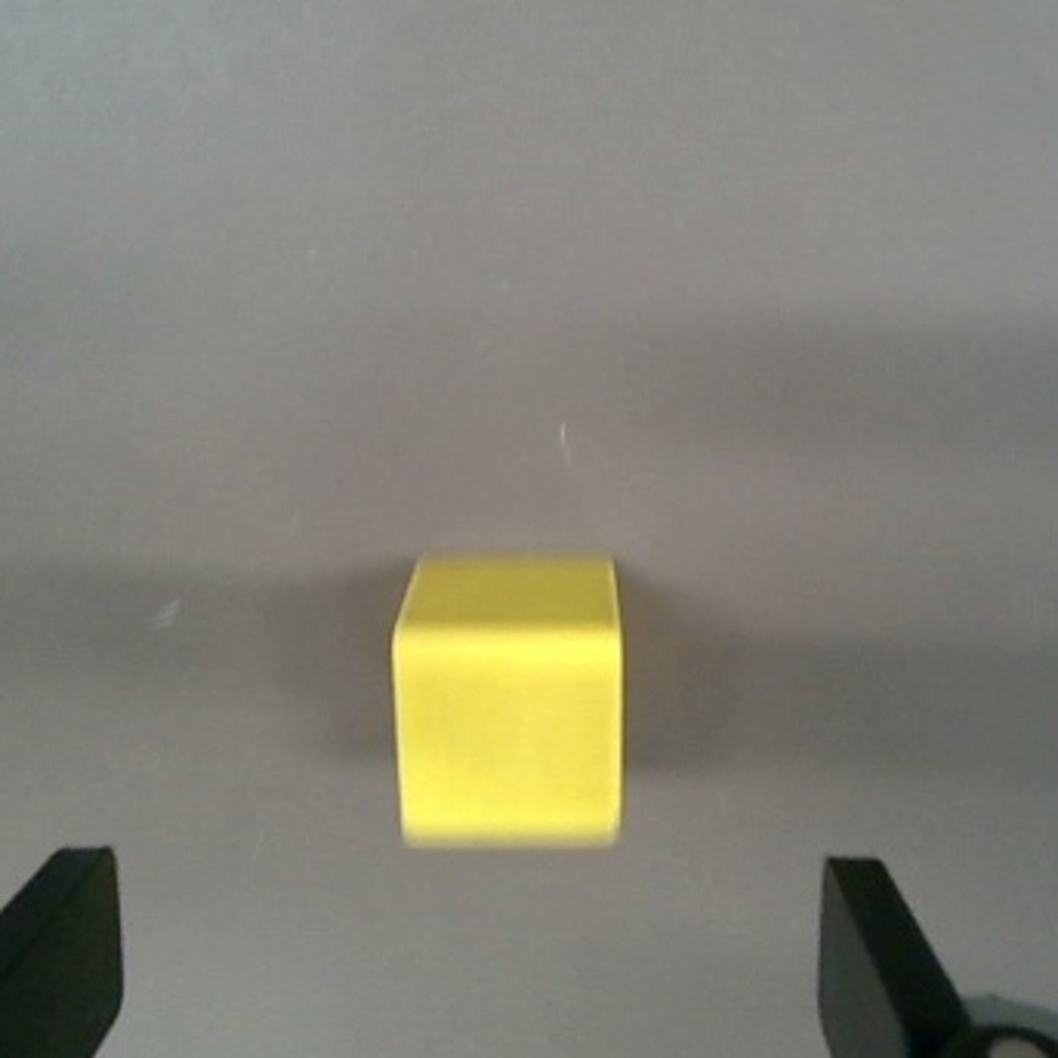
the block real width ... 5 centimetres
